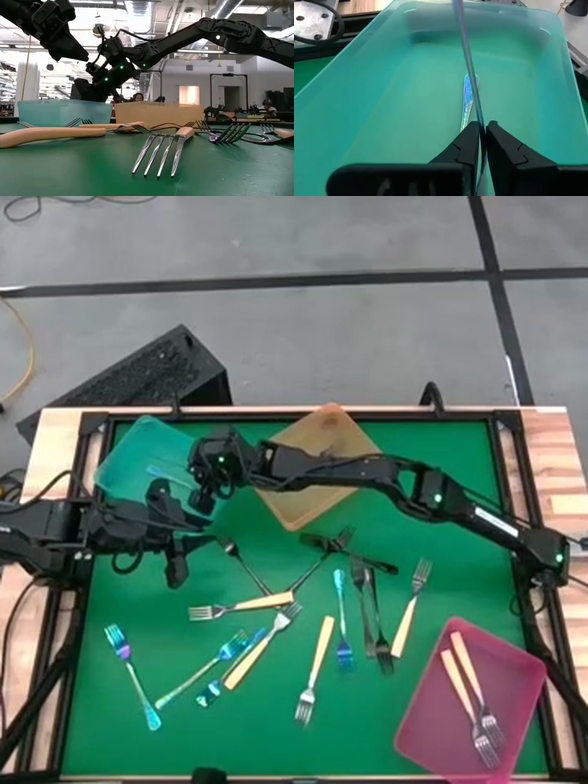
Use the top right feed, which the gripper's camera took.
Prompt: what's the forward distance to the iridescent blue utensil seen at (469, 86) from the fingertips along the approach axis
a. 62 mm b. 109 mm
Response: b.

